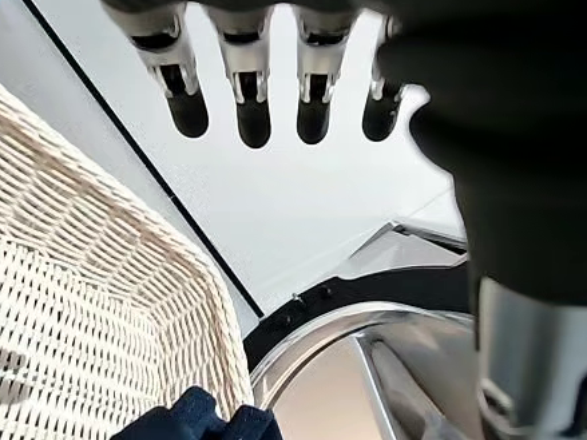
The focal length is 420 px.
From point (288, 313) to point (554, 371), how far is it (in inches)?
15.28

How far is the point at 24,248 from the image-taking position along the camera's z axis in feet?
0.859

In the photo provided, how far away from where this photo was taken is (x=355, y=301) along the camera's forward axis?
1.464 feet

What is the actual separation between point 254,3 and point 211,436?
0.585 ft

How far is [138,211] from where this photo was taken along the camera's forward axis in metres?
0.292

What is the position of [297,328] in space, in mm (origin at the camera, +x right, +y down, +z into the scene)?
(4, 110, 415)

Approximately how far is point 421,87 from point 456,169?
0.50 inches

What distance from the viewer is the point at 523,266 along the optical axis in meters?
0.065

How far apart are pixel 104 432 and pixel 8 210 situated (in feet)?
0.492

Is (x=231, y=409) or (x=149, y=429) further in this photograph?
(x=231, y=409)

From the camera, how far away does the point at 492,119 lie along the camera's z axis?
5.7cm

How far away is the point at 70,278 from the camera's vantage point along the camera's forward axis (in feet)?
0.924

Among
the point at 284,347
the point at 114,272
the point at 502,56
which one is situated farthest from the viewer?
the point at 284,347

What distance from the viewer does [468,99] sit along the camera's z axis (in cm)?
5.8

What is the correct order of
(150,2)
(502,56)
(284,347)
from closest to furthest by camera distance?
(502,56) → (150,2) → (284,347)

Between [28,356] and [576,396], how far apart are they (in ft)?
0.833

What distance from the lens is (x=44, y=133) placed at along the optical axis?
0.238 meters

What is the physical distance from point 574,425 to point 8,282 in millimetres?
274

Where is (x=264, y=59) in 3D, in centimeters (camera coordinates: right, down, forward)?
(-1.0, -5.4, 14.7)

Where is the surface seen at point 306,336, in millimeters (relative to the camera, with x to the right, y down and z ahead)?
(13, 115, 408)

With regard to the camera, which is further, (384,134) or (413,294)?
(413,294)

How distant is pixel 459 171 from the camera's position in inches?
2.49

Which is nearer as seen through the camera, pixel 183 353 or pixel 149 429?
pixel 149 429
